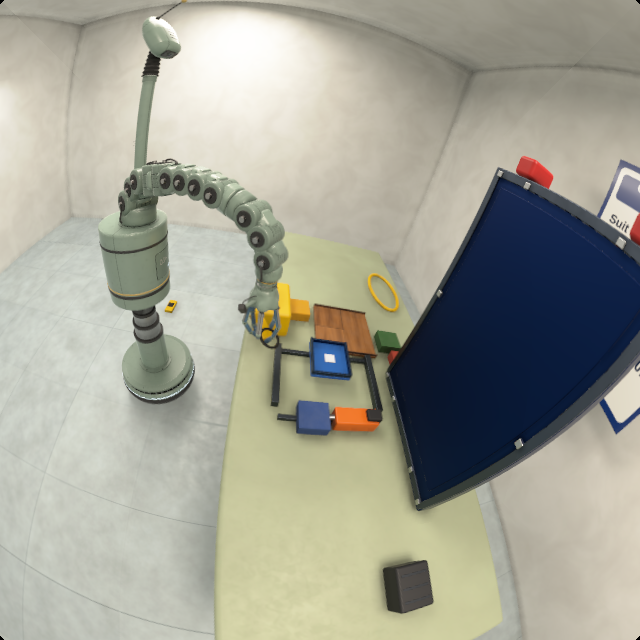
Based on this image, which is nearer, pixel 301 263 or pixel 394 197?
pixel 301 263

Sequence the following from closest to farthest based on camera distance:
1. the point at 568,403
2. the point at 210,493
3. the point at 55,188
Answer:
the point at 568,403 < the point at 210,493 < the point at 55,188

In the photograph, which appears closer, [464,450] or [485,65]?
[464,450]

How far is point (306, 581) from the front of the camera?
0.44 metres

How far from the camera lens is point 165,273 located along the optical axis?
980mm

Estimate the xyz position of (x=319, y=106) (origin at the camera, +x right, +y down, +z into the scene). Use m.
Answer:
(-0.006, -2.357, 2.345)

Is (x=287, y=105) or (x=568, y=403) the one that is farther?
(x=287, y=105)

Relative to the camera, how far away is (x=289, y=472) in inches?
26.54

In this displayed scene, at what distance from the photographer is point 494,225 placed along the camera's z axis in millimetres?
555

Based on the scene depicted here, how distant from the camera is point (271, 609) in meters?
0.36

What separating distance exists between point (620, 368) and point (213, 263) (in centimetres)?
297.0

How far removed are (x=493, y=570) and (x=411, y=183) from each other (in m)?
3.62

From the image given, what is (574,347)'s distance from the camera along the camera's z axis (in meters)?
0.32

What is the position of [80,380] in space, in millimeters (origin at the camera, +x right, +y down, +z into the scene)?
(-1593, 402, 1273)

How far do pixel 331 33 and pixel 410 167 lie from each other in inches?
75.30

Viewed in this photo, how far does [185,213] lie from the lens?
305.0 cm

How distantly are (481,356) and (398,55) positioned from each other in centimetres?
335.5

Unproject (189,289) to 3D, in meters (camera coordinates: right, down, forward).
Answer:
(-1.181, -0.276, 2.249)

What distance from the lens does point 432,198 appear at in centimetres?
291.4

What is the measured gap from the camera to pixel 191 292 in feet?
7.30

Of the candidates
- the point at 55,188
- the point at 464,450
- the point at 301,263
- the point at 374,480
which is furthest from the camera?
the point at 55,188

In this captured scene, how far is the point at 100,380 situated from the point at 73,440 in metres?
0.46

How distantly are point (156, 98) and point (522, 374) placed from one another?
388.9 centimetres
